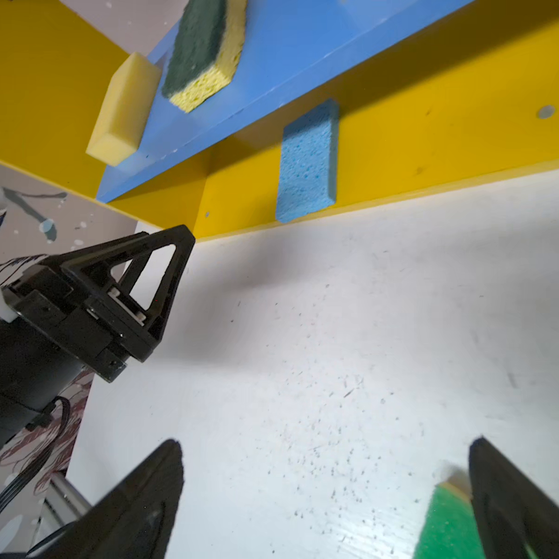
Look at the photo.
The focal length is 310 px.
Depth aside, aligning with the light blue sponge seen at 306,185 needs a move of 2.2 cm to the left and 2.1 cm up.
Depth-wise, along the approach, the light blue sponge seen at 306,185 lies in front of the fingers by 27.1 cm.
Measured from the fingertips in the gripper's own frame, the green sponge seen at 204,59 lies 8.4 cm to the left, 11.6 cm up and 18.7 cm forward.
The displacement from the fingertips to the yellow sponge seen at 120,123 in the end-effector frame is 21.2 cm to the left, 7.6 cm up and 28.6 cm forward.
